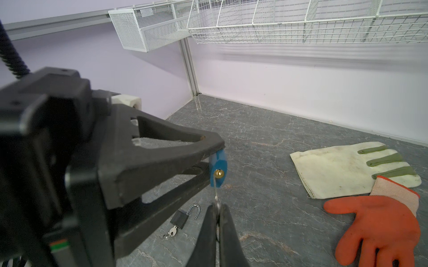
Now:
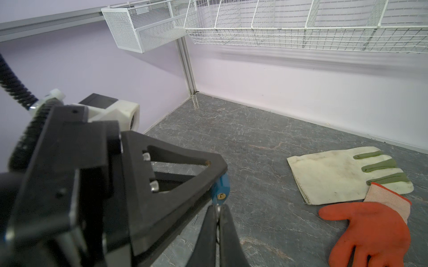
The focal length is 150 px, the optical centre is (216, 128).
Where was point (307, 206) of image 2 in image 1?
[311, 200]
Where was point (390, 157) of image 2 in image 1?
[395, 152]
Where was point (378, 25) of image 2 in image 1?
[377, 15]
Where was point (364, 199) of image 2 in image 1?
[371, 193]
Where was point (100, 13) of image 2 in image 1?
[107, 15]
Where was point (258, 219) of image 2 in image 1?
[262, 213]
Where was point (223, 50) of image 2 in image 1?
[225, 51]
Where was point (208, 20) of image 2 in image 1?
[210, 22]
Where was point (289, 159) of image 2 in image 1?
[292, 154]
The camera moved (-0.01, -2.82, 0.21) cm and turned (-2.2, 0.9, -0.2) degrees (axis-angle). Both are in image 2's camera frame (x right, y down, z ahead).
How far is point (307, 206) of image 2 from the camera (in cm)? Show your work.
Match in image 1: (311, 200)
Lens distortion: small, but non-square pixels can throw off triangulation
Depth by eye ≈ 34.9 cm
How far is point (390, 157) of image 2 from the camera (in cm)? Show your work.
Match in image 1: (395, 152)
Lens distortion: small
With the camera's turn undone = (395, 152) rotated by (2.2, -0.9, 0.2) degrees = (388, 146)
Parallax in y = 146 - 157 = -11 px
Pixels from centre = 146 - 128 = 18 px
Depth = (focal length · move down - pixels from centre · move ahead) / parallax = (150 · (-2.82) - 18 · 0.21) / (-11) = (-423 - 3.78) / (-11) = -426.78 / (-11) = 38.8 cm
